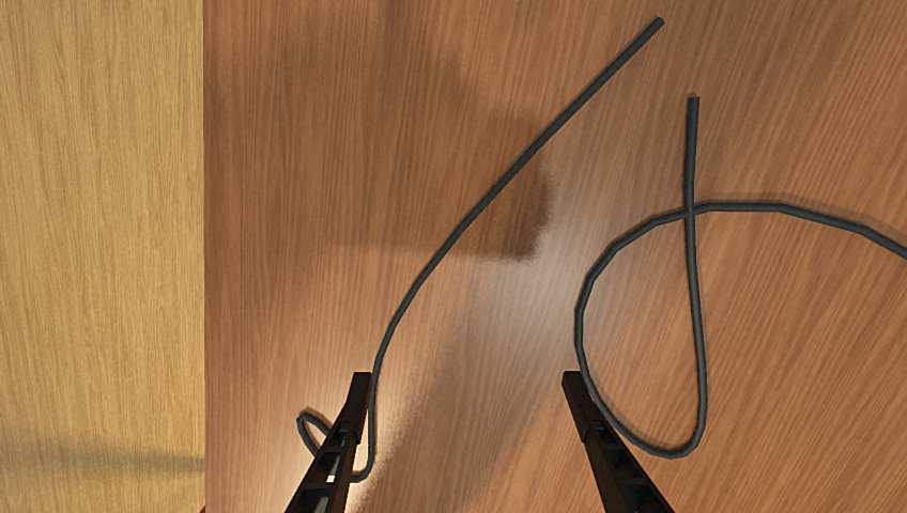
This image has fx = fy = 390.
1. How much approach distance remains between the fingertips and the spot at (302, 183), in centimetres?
11.9 centimetres
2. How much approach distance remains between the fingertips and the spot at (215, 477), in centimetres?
8.5 centimetres
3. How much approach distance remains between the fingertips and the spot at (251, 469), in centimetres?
8.3 centimetres
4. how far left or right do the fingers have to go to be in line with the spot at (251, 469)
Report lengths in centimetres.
15.7 centimetres to the left
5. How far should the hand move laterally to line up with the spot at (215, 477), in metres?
0.188 metres to the left
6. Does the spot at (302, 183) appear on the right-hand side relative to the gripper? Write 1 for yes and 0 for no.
0
